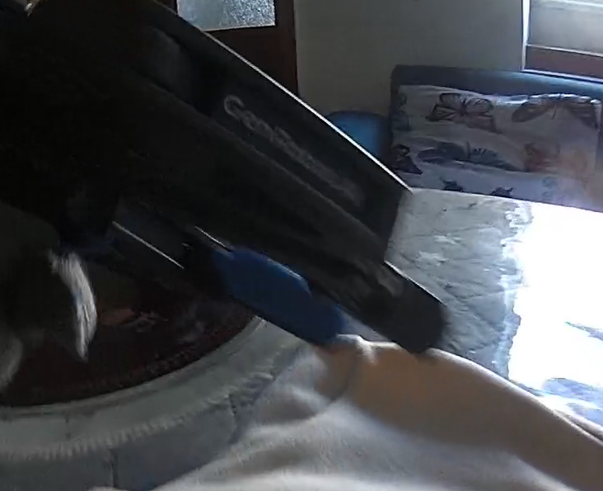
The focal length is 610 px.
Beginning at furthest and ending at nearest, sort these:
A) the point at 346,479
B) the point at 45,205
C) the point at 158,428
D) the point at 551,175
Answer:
the point at 551,175 > the point at 158,428 > the point at 346,479 > the point at 45,205

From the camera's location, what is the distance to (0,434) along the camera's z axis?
0.27m

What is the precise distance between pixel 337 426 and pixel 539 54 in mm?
2135

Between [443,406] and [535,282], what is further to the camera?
[535,282]

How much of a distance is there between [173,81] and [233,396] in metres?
0.21

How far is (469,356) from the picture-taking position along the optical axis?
316 millimetres

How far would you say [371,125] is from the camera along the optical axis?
1786mm

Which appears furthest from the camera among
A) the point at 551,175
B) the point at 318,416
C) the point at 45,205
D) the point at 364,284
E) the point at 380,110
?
the point at 380,110

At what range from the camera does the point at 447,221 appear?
0.53 m

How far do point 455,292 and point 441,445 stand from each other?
0.639ft

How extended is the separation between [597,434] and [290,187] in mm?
159

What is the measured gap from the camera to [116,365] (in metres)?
0.33

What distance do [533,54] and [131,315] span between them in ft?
6.64

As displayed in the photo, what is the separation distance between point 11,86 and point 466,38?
6.583ft

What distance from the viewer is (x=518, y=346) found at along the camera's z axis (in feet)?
1.06

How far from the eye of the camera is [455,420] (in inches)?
8.55

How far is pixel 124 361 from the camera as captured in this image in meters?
0.33

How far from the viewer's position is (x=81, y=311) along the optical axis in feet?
0.44

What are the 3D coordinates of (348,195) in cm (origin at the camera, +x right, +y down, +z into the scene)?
(1.0, -1.1, 12.9)

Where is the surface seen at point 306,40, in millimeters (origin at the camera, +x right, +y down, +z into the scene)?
(22, -736, 2103)

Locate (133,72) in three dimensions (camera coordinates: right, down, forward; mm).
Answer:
(-29, -31, 102)

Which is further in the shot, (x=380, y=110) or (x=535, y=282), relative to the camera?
(x=380, y=110)
